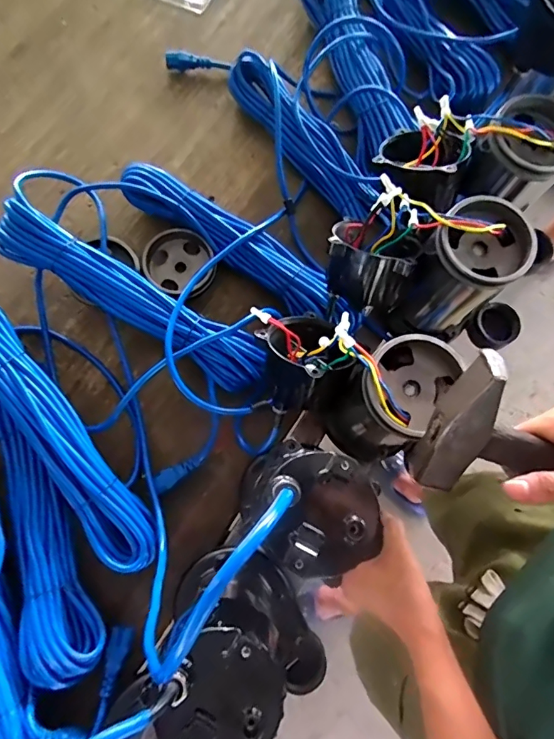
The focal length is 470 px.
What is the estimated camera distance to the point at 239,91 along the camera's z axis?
0.643 meters

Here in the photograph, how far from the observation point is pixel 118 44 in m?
0.701

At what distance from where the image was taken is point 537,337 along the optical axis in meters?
1.524

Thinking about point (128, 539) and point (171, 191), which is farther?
point (171, 191)

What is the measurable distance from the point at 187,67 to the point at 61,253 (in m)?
0.366

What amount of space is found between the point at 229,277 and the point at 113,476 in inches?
10.99

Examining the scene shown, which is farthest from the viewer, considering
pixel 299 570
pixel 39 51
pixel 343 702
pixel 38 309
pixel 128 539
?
pixel 343 702

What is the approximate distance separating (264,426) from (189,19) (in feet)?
2.089

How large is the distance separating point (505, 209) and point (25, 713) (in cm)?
67.3

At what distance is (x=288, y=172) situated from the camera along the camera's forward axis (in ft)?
2.134

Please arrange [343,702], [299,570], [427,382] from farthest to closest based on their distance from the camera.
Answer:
[343,702], [427,382], [299,570]

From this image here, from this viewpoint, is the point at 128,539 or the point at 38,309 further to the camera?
the point at 38,309

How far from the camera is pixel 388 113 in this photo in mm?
627

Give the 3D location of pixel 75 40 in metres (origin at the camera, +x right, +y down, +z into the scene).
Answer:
(-0.296, -0.483, 0.685)

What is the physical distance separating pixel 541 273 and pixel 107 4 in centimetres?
143.1

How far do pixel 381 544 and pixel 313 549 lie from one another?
0.713 feet

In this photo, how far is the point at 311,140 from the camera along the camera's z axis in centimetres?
62.2

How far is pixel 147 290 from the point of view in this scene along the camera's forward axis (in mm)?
538

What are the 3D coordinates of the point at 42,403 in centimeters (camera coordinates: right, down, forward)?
(-25.2, 3.6, 50.0)

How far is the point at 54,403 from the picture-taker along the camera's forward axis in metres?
0.507

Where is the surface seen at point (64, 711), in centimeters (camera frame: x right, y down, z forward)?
(-22.0, 35.3, 48.2)

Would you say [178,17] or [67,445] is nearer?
[67,445]

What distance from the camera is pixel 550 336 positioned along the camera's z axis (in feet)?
5.027
